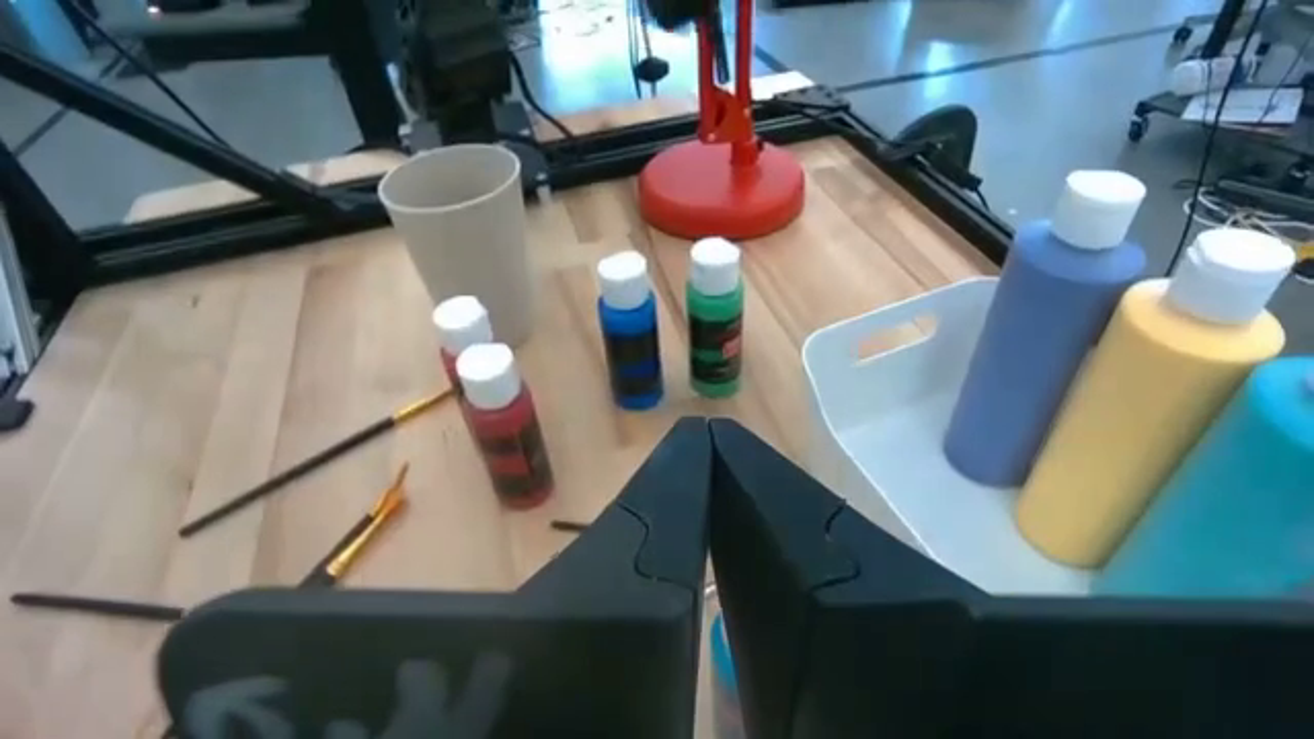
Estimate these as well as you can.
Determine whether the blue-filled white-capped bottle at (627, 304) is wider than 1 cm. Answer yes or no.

Yes.

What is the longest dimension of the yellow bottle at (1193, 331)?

16.2 cm.

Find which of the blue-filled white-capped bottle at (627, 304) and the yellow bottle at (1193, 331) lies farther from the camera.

The blue-filled white-capped bottle.

